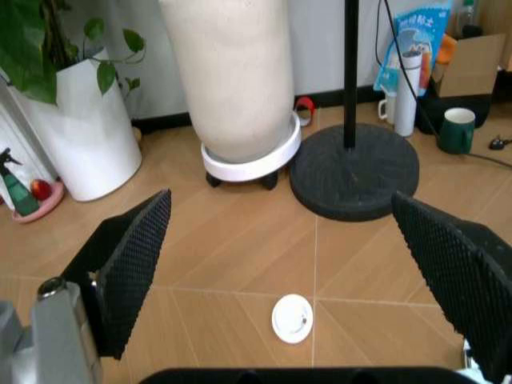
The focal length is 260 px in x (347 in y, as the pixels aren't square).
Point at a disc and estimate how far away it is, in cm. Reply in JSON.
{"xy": [293, 318], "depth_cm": 60.8}
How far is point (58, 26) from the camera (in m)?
0.97
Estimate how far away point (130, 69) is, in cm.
140.1
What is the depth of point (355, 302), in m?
0.61
